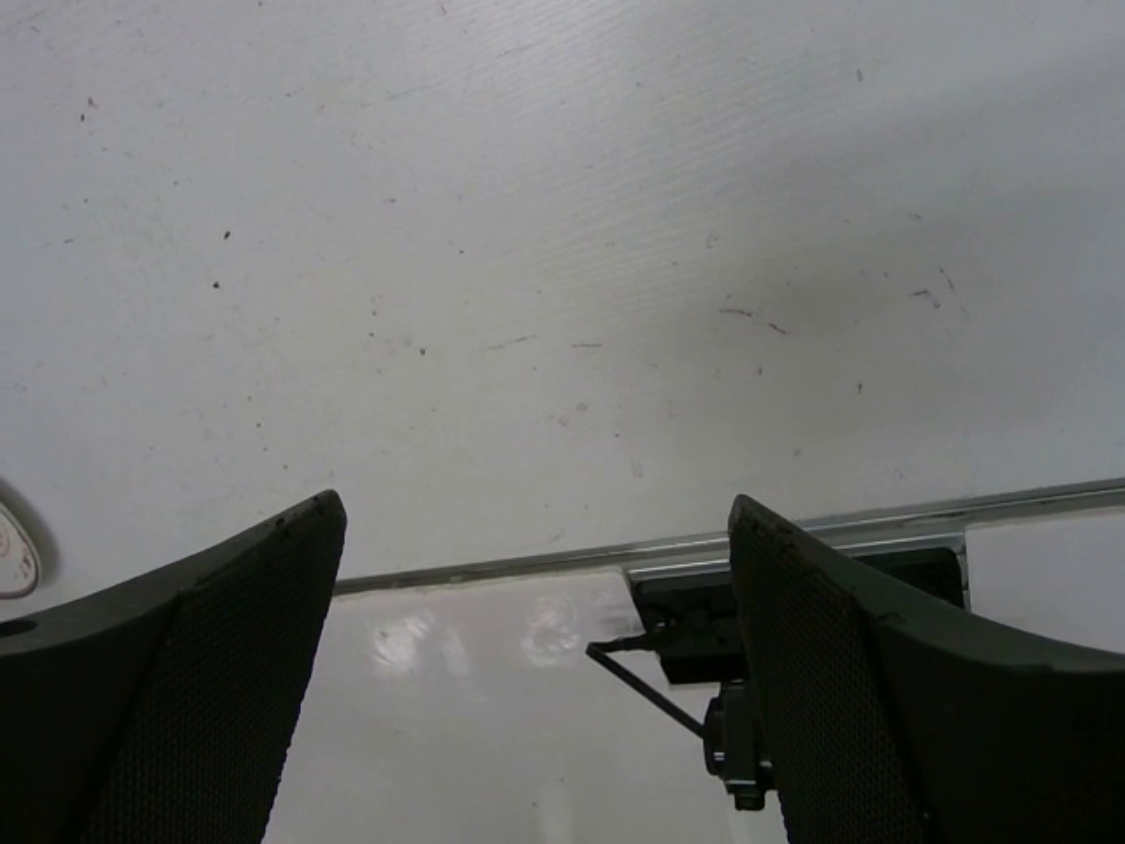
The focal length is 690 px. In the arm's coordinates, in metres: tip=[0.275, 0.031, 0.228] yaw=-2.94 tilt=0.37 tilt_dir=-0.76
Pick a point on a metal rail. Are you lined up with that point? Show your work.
Metal rail: pixel (927, 526)
Spot straight below the gripper: (650, 218)
Offset right in the picture ≈ 0.171 m
Offset up in the picture ≈ -0.166 m
Picture right, in the arm's axes = (cos(yaw), sin(yaw)) = (cos(-2.94), sin(-2.94)) = (-0.980, -0.200)
Picture up, in the arm's axes = (-sin(yaw), cos(yaw)) = (0.200, -0.980)
Move = offset right * picture right + offset up * picture up = 0.171 * (-0.980, -0.200) + (-0.166) * (0.200, -0.980) = (-0.201, 0.128) m
Goal = tip + move = (0.275, 0.031) + (-0.201, 0.128) = (0.074, 0.159) m
Length of the move = sqrt((-0.201)^2 + 0.128^2) = 0.238 m
Lined up (within 0.02 m)? 0.238 >= 0.02, so no
